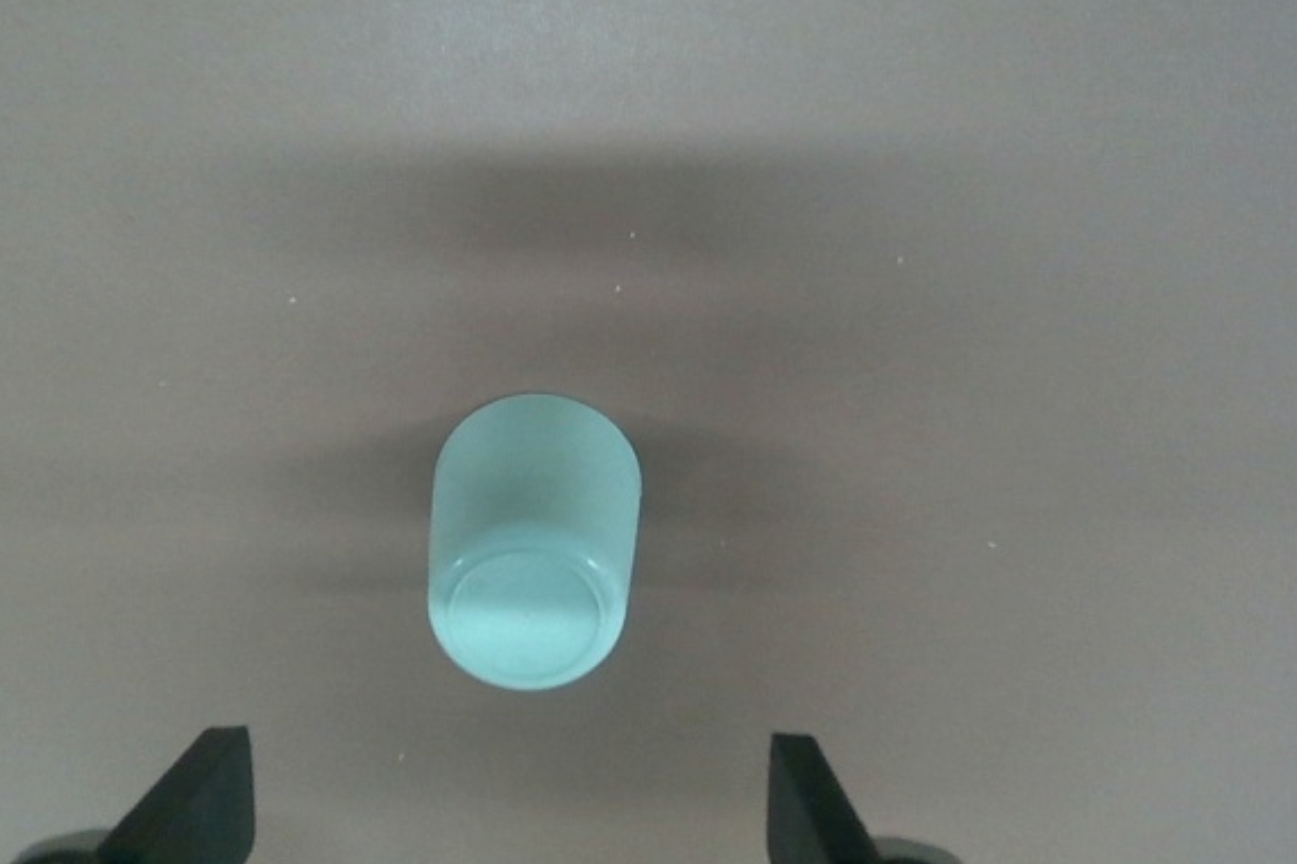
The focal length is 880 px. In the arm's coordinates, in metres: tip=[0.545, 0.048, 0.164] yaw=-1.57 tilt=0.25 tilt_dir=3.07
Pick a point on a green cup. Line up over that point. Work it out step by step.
Green cup: pixel (531, 545)
Going straight down, the gripper lands at: (539, 544)
Offset right in the picture ≈ -0.002 m
Offset up in the picture ≈ 0.000 m
Picture right, in the arm's axes = (cos(yaw), sin(yaw)) = (cos(-1.57), sin(-1.57)) = (0.001, -1.000)
Picture up, in the arm's axes = (-sin(yaw), cos(yaw)) = (1.000, 0.001)
Move = offset right * picture right + offset up * picture up = -0.002 * (0.001, -1.000) + 0.000 * (1.000, 0.001) = (0.000, 0.002) m
New position = tip + move = (0.545, 0.048) + (0.000, 0.002) = (0.545, 0.050) m
Distance to move = sqrt(0.000^2 + 0.002^2) = 0.002 m
Lined up to begin with (within 0.02 m)? 0.002 < 0.02, so yes
